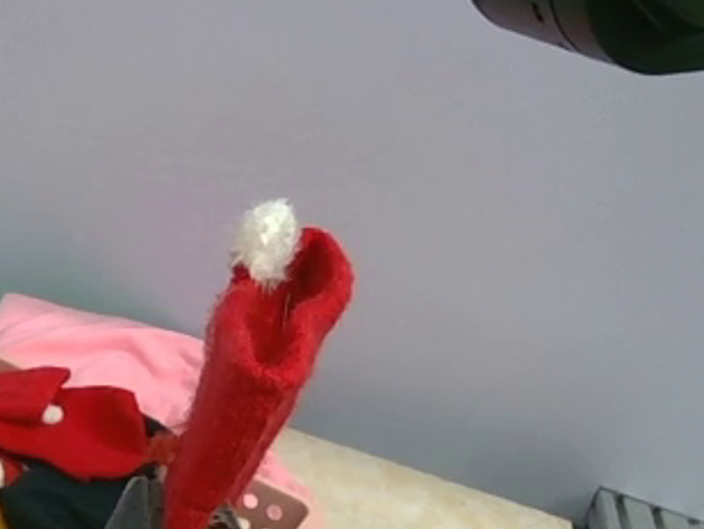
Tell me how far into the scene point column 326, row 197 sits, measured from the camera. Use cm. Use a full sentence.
Point column 326, row 197 appears at a camera distance of 79.9 cm.

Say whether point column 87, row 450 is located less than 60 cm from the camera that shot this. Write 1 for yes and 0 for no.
1

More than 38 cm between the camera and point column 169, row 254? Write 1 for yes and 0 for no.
1

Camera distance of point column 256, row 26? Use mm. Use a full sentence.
Looking through the camera, point column 256, row 26 is about 772 mm away.

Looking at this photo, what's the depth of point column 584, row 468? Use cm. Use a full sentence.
The camera is separated from point column 584, row 468 by 83.8 cm.

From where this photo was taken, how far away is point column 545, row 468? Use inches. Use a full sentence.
In camera coordinates, point column 545, row 468 has a depth of 33.1 in.

